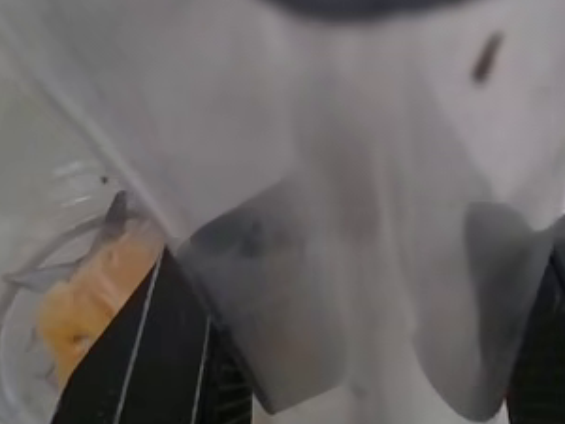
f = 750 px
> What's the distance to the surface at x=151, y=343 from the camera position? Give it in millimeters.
70 mm
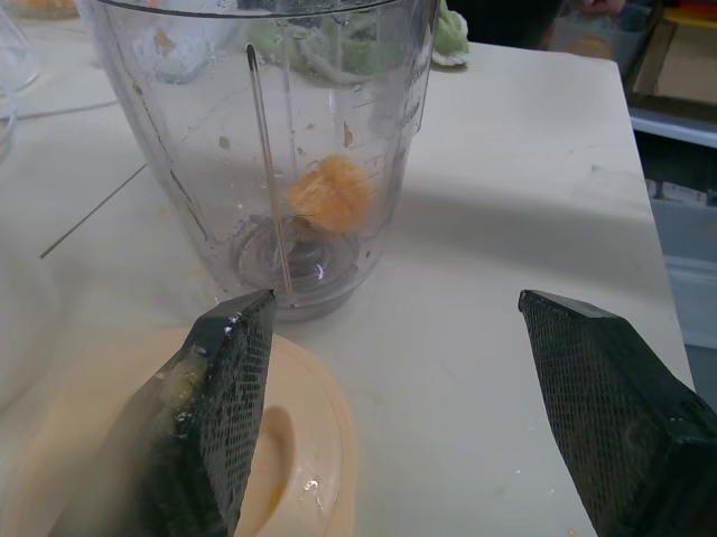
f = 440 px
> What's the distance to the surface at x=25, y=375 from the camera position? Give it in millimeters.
202 mm
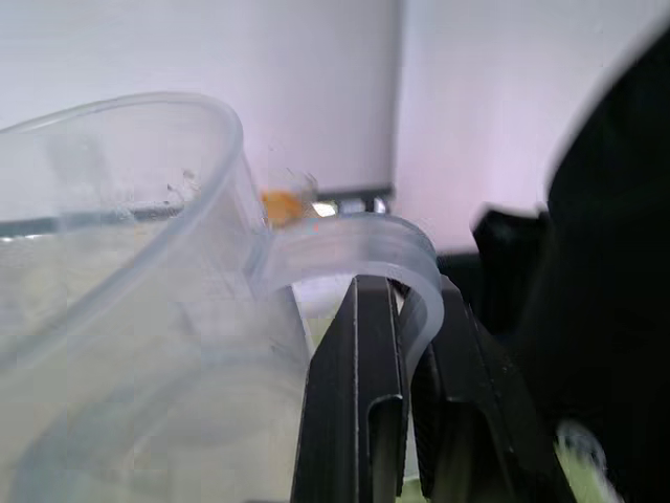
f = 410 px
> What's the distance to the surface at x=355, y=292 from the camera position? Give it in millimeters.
75 mm
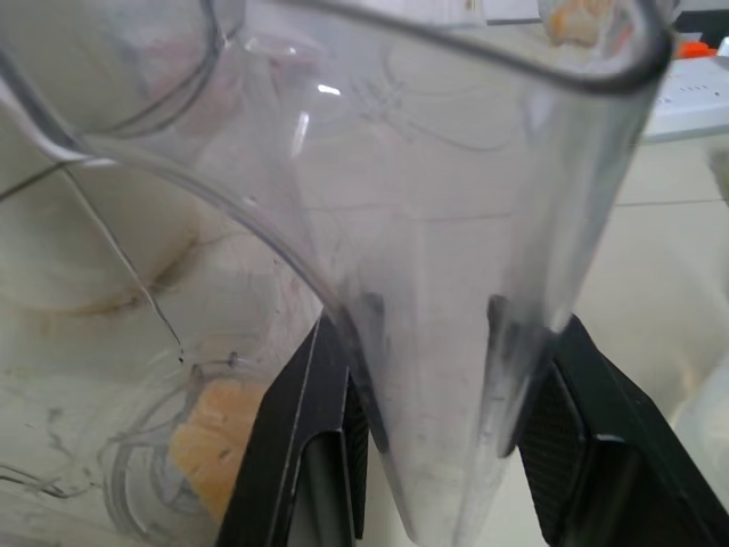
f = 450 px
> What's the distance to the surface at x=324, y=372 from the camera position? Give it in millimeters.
70 mm
